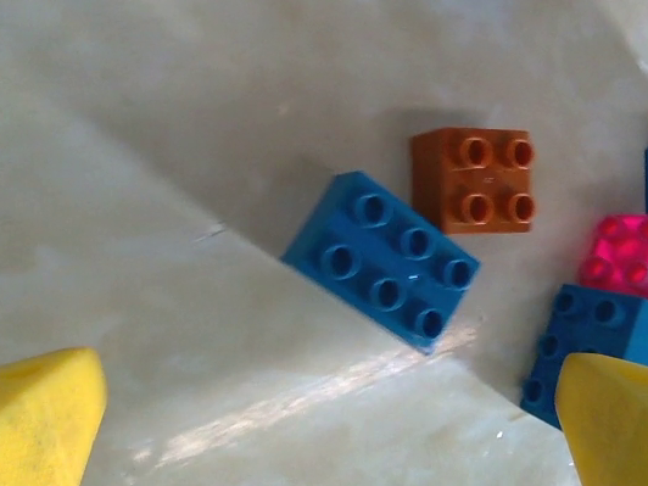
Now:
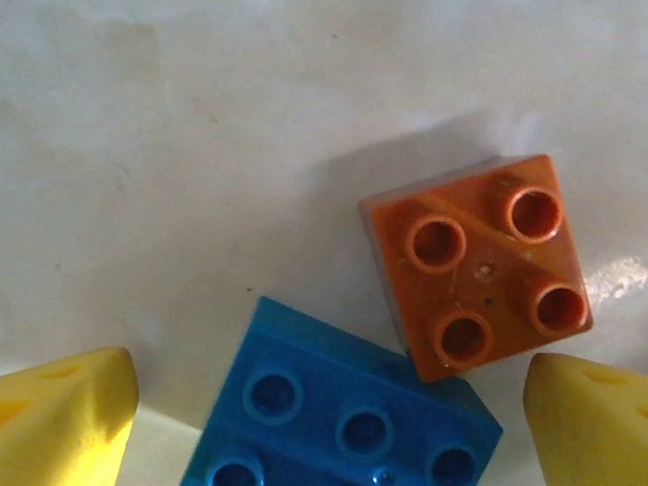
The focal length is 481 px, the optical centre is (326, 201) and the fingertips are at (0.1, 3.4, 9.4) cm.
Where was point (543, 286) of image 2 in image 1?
[520, 191]
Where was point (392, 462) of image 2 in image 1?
[423, 269]
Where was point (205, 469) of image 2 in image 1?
[319, 252]
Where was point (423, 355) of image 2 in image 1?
[449, 216]
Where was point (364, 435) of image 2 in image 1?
[415, 247]
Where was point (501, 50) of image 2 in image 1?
[488, 64]
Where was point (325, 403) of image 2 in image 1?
[397, 223]
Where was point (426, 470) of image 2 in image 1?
[445, 272]
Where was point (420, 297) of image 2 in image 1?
[455, 184]
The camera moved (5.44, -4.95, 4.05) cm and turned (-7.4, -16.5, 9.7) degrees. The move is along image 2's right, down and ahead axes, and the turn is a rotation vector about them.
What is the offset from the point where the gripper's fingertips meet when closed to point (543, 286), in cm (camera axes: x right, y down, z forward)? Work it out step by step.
Match in image 1: (520, 191)
Lens distortion: small
Without the rotation = (520, 191) rotated by (7.4, 16.5, -9.7) degrees = (701, 68)
Disparity in y = 68 - 286 = -218 px
Pixels from centre = 68 - 201 = -133 px
Depth = (focal length * move down - pixels from centre * move ahead) / disparity = (481 * (-4.95) - (-133) * 4.05) / (-218) = (-2380.95 - (-538.65)) / (-218) = -1842.3 / (-218) = 8.5 cm
Right of the camera = (x - centre x) * depth / focal length = (543 - 326) * 8.5 / 481 = 3.8 cm
Down from the camera = (y - centre y) * depth / focal length = (286 - 201) * 8.5 / 481 = 1.5 cm
Offset = (right, down, depth) - fingertips = (3.8, 1.5, 8.5) - (0.1, 3.4, 9.4) = (3.7, -1.9, -0.9) cm
Is that point where the fingertips would close? no
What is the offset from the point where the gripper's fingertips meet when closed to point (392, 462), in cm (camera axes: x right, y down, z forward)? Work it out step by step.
Match in image 1: (423, 269)
Lens distortion: small
Without the rotation = (423, 269) rotated by (7.4, 16.5, -9.7) degrees = (585, 179)
Disparity in y = 179 - 462 = -283 px
Pixels from centre = 179 - 201 = -22 px
Depth = (focal length * move down - pixels from centre * move ahead) / disparity = (481 * (-4.95) - (-22) * 4.05) / (-283) = (-2380.95 - (-89.1)) / (-283) = -2291.85 / (-283) = 8.1 cm
Right of the camera = (x - centre x) * depth / focal length = (392 - 326) * 8.1 / 481 = 1.1 cm
Down from the camera = (y - centre y) * depth / focal length = (462 - 201) * 8.1 / 481 = 4.4 cm
Offset = (right, down, depth) - fingertips = (1.1, 4.4, 8.1) - (0.1, 3.4, 9.4) = (1.0, 1.0, -1.3) cm
Is that point where the fingertips would close? yes
